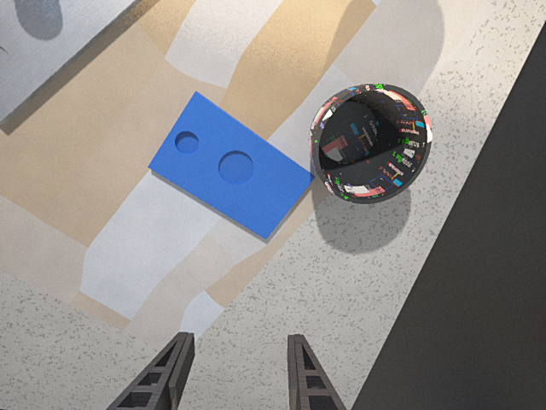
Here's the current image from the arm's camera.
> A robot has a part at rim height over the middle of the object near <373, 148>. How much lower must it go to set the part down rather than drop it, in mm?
Approx. 62 mm
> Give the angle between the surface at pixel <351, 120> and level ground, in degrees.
Approx. 0 deg
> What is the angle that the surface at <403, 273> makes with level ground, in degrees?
Approx. 0 deg
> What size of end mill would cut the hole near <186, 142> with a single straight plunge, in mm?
Approx. 20 mm
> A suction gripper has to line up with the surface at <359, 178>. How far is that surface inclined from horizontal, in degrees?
Approx. 75 deg
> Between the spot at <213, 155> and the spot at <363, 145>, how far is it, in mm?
Approx. 136 mm
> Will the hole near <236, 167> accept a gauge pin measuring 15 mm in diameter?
Yep
